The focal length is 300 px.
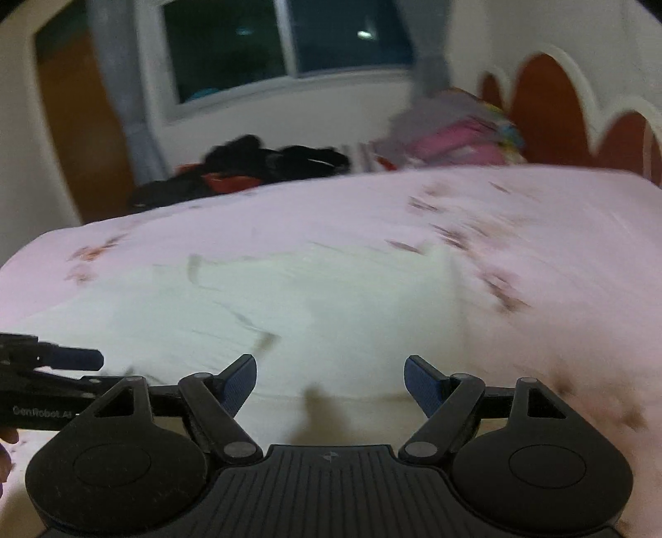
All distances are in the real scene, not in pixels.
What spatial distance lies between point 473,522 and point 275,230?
0.388 meters

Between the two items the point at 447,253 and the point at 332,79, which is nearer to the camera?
the point at 447,253

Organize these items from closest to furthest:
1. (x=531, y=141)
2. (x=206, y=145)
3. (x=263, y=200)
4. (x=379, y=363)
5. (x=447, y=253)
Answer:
(x=379, y=363) < (x=447, y=253) < (x=263, y=200) < (x=531, y=141) < (x=206, y=145)

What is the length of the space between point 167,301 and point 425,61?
1.851 metres

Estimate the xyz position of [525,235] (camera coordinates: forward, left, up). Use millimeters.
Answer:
(316, -239, 62)

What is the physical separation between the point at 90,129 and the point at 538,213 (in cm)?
264.3

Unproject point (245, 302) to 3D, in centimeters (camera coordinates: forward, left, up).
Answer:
(28.9, 8.0, -1.6)

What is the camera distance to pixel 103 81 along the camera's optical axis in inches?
53.77

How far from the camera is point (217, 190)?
3.829ft

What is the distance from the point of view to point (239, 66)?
1.529 meters

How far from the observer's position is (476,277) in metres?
0.278

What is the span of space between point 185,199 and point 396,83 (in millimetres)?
1391

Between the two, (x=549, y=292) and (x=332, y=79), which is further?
(x=332, y=79)

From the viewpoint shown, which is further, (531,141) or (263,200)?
(531,141)

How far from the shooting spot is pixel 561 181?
1.391 ft

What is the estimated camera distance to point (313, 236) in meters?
0.369

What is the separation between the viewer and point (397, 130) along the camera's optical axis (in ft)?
4.632

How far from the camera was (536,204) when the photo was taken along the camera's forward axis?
370 mm

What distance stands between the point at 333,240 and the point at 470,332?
0.625 ft

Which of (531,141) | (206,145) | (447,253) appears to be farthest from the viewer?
(206,145)

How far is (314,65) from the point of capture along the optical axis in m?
1.537

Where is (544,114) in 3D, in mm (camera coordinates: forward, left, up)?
(907, -909, 724)

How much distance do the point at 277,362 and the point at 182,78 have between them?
2.155m
